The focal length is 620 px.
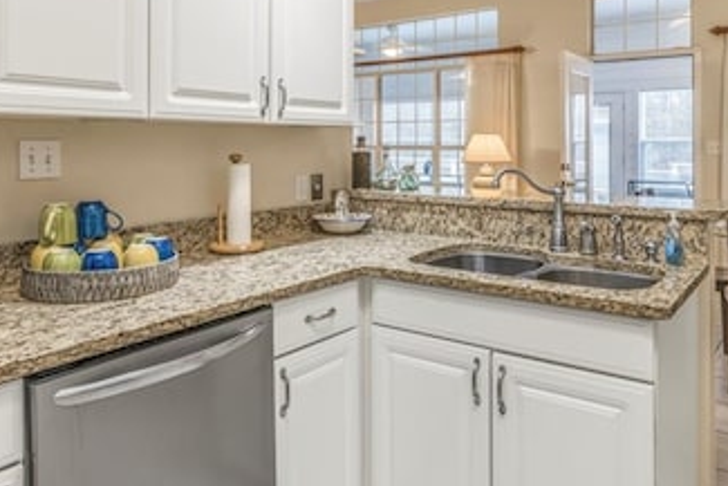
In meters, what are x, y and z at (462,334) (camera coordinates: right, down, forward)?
(0.28, 0.24, 1.77)

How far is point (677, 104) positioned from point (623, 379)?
5598 millimetres

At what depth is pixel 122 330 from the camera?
130 centimetres

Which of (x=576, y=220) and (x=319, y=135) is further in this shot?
(x=319, y=135)

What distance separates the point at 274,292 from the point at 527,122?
15.4 ft

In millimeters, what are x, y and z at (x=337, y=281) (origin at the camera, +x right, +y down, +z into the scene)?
(-75, 98, 1816)

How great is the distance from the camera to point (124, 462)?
1.32 m

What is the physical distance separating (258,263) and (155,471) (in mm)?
719

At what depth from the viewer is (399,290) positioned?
1890mm

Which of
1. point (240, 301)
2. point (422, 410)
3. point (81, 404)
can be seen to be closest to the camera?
point (81, 404)

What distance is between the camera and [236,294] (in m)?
1.57

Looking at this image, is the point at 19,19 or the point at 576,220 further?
the point at 576,220

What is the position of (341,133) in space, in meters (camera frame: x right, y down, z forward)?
(-0.10, -0.51, 2.77)

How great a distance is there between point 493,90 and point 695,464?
443 cm

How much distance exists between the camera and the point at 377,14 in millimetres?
6837

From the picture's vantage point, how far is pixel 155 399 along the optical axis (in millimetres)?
1358

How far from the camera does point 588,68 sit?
5.40m

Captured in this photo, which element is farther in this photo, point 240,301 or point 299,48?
point 299,48

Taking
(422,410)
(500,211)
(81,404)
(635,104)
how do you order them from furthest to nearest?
(635,104) > (500,211) > (422,410) > (81,404)

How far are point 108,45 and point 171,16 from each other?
0.22 m

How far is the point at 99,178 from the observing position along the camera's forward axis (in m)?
1.90

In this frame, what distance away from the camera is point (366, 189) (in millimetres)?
2805

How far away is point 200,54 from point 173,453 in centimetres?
105
